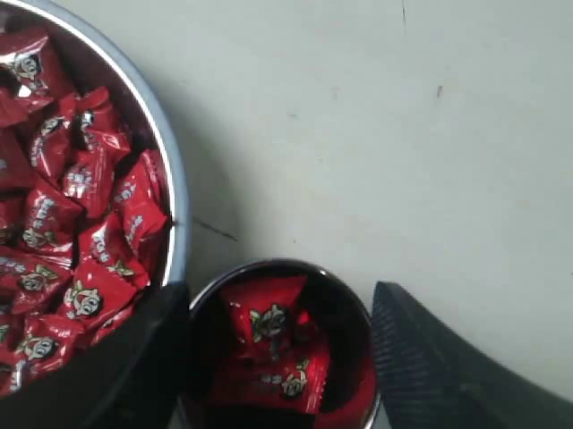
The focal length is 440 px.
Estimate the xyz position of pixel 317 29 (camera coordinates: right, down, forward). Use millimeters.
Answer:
(18, -94, 250)

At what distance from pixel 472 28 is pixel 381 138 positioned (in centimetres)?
8.9

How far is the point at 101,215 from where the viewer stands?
0.202m

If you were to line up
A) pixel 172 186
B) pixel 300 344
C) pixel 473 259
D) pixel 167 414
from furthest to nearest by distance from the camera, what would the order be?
pixel 473 259 > pixel 172 186 > pixel 300 344 > pixel 167 414

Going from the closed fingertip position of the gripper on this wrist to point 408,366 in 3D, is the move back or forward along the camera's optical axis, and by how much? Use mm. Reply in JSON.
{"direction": "back", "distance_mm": 29}

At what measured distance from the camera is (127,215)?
19.5cm

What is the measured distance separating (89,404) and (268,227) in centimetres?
16.3

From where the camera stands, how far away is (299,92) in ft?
0.791

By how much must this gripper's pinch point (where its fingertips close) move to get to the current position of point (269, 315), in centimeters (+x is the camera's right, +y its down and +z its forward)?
(-0.4, 0.9, 2.9)

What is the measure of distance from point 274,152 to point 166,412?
0.506 ft

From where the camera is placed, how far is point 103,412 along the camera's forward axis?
0.063m

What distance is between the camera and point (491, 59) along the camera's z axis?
254 millimetres

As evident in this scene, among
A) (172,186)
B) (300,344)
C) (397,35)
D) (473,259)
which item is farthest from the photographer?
(397,35)

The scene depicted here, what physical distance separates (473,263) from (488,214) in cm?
2.7

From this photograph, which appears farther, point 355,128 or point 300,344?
point 355,128

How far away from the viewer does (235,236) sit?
8.76 inches

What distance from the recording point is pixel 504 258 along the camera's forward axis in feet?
0.753

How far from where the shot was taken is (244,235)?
0.732ft

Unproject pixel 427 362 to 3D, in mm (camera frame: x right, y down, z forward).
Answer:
(26, 30, 81)

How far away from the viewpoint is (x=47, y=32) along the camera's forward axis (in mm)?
206

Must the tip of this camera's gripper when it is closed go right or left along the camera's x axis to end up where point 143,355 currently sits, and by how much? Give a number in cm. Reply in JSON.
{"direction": "left", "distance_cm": 2.5}

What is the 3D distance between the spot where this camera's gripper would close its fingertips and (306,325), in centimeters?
4.4

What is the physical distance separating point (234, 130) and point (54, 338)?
0.127 metres

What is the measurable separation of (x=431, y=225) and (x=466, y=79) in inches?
3.45

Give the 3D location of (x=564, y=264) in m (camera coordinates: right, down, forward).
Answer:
(0.145, 0.036, 0.231)
